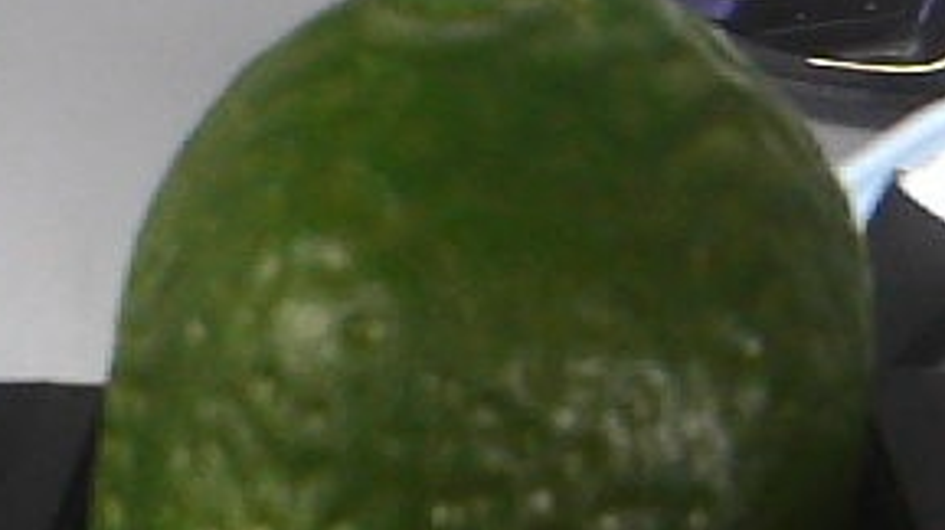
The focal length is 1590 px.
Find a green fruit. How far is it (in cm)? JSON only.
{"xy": [472, 476], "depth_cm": 8.9}
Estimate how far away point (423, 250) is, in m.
0.087
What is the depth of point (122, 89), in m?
1.204
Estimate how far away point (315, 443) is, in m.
0.090
